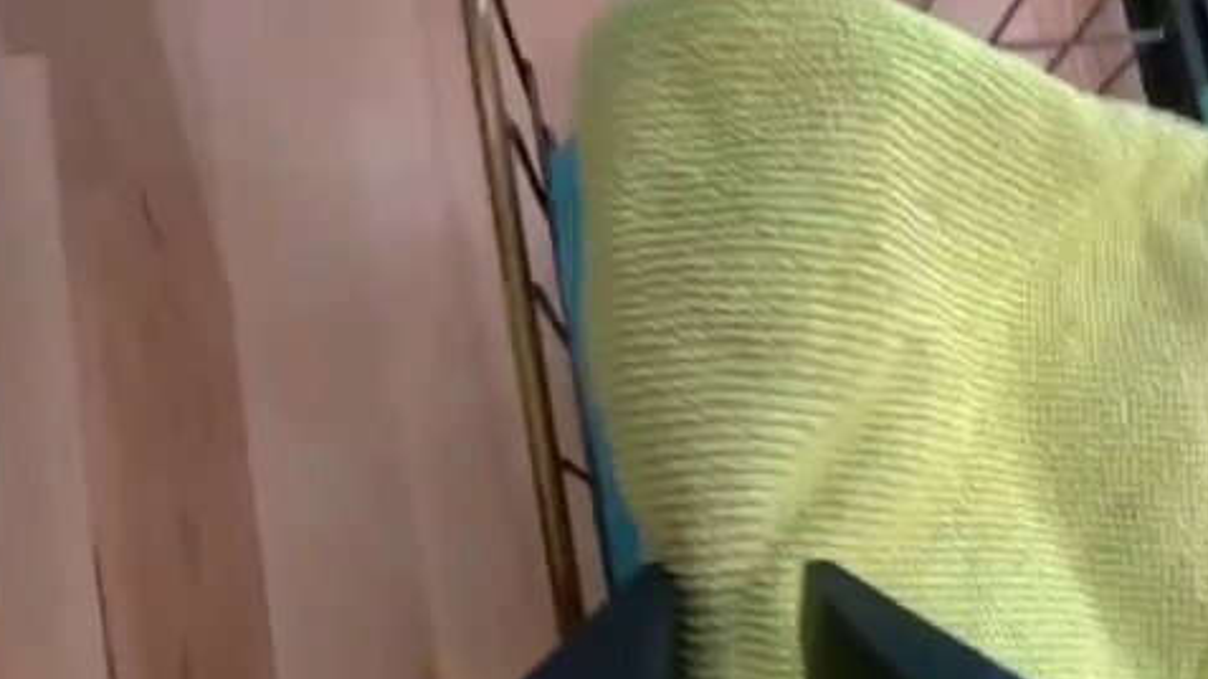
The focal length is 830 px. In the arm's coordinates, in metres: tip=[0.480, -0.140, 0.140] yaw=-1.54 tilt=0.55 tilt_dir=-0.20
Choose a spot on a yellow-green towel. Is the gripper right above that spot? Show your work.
Yellow-green towel: at (907, 330)
Going straight down, the gripper lands at: (750, 596)
Offset right in the picture: about 0.026 m
Offset up in the picture: about 0.039 m
Picture right, in the arm's axes = (cos(yaw), sin(yaw)) = (cos(-1.54), sin(-1.54)) = (0.031, -1.000)
Picture up, in the arm's axes = (-sin(yaw), cos(yaw)) = (1.000, 0.031)
Move = offset right * picture right + offset up * picture up = 0.026 * (0.031, -1.000) + 0.039 * (1.000, 0.031) = (0.040, -0.025) m
Target = tip + move = (0.480, -0.140) + (0.040, -0.025) = (0.520, -0.165) m
Distance to move = sqrt(0.040^2 + (-0.025)^2) = 0.047 m
Lined up (within 0.02 m)? 0.047 >= 0.02, so no
